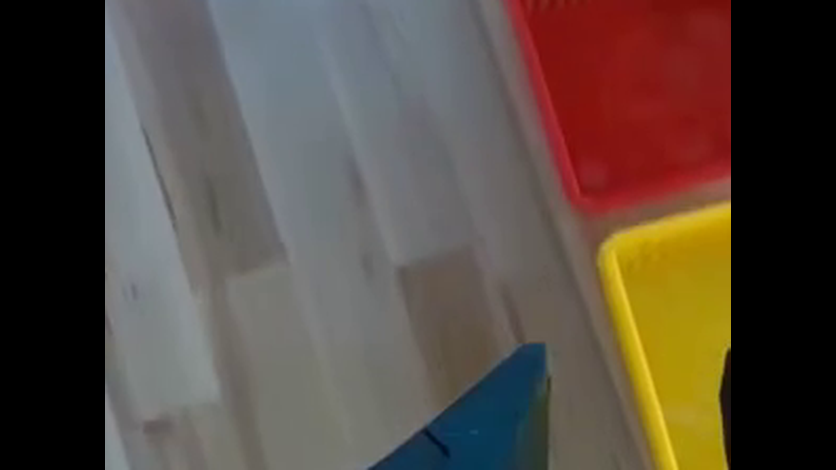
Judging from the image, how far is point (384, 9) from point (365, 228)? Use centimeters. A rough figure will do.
11 cm
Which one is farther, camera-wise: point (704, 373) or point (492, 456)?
Point (704, 373)
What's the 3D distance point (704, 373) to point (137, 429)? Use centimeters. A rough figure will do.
25 cm
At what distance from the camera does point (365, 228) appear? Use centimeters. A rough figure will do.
33 cm
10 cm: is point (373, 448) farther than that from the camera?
Yes
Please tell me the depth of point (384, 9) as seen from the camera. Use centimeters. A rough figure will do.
35 cm
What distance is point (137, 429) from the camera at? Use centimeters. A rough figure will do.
32 cm
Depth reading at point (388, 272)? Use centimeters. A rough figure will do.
33 cm
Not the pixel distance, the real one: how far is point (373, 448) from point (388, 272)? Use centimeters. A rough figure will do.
8 cm
